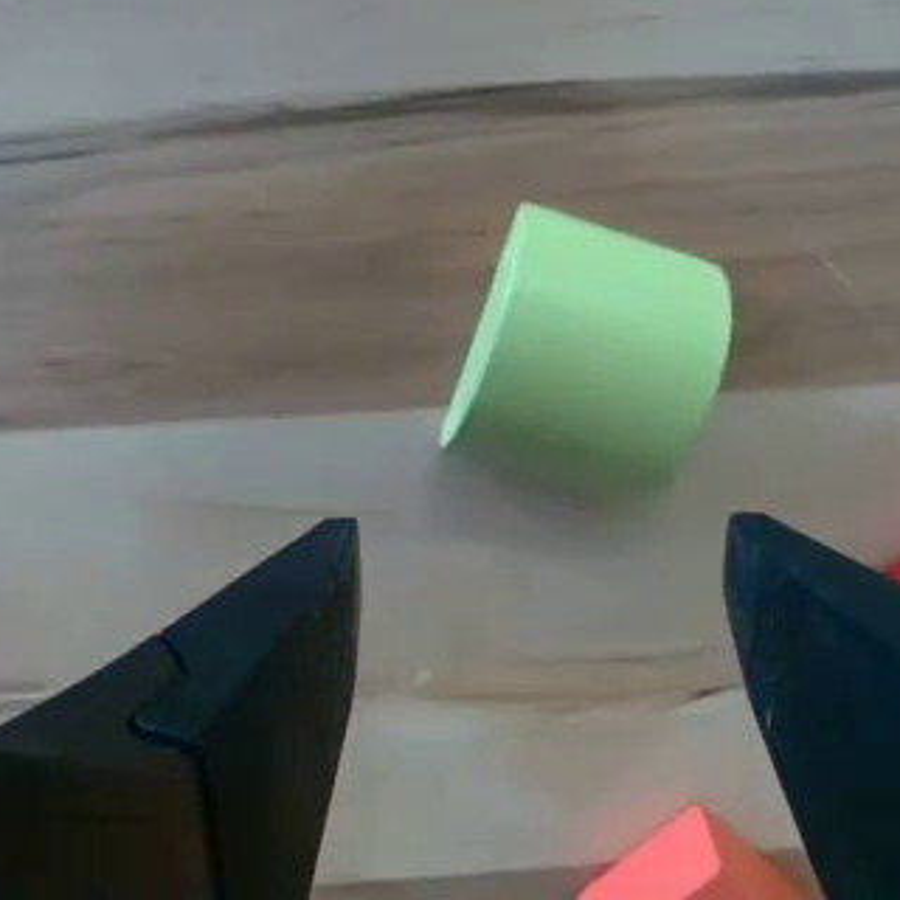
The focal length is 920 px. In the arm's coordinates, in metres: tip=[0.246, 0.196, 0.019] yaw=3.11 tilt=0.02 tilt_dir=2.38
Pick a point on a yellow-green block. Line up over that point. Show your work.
Yellow-green block: at (583, 395)
Spot straight below the gripper: (537, 474)
Error right in the image ~ 0.006 m
Error up in the image ~ 0.014 m
Image right, in the arm's axes = (cos(yaw), sin(yaw)) = (cos(3.11), sin(3.11)) = (-1.000, 0.032)
Image up, in the arm's axes = (-sin(yaw), cos(yaw)) = (-0.032, -1.000)
Move = error right * image right + error up * image up = 0.006 * (-1.000, 0.032) + 0.014 * (-0.032, -1.000) = (-0.006, -0.014) m
Target = tip + move = (0.246, 0.196) + (-0.006, -0.014) = (0.240, 0.182) m
Distance to move = sqrt((-0.006)**2 + (-0.014)**2) = 0.015 m
Lined up already (within 0.02 m)? 0.015 < 0.02, so yes
